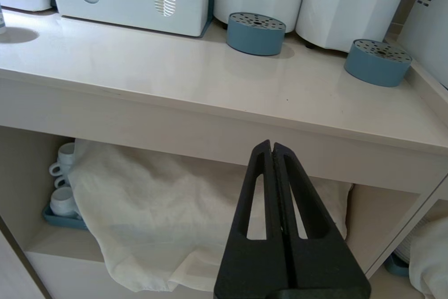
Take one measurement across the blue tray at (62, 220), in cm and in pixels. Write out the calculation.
Physical span ≈ 10.6 cm
Endpoints: (43, 212), (81, 229)
Span in pixels = √((81 − 43)² + (229 − 212)²) = 42 px
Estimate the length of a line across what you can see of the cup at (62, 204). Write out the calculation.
Physical span ≈ 7.7 cm
Endpoints: (57, 189), (67, 217)
Span in pixels = √((67 − 57)² + (217 − 189)²) = 30 px
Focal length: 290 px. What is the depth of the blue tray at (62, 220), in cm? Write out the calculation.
Distance = focal length × physical span ÷ span in pixels = 290 × 10.6 ÷ 42 = 73.2 cm
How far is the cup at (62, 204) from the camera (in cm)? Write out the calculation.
Distance = focal length × physical span ÷ span in pixels = 290 × 7.7 ÷ 30 = 74.4 cm
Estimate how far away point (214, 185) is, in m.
0.685
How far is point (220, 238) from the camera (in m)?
0.724
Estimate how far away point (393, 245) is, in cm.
59.4
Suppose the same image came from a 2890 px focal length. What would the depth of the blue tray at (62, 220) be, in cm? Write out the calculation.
Distance = focal length × physical span ÷ span in pixels = 2890 × 10.6 ÷ 42 = 729.4 cm
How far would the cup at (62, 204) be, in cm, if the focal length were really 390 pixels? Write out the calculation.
Distance = focal length × physical span ÷ span in pixels = 390 × 7.7 ÷ 30 = 100.1 cm
